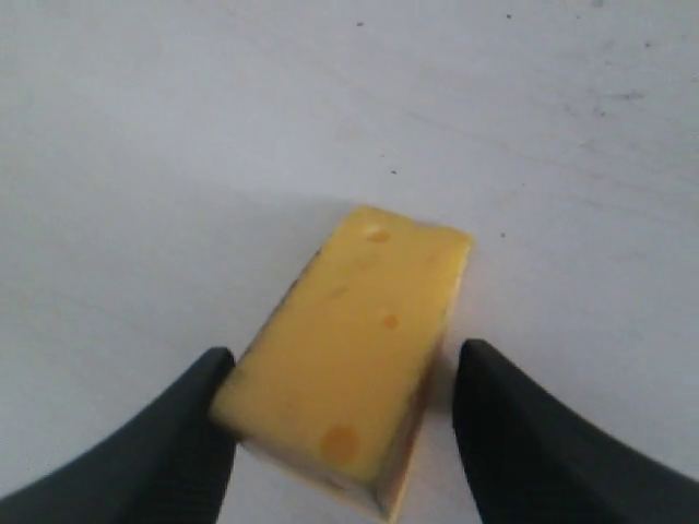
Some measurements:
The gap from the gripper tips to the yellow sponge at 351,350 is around 2 centimeters.
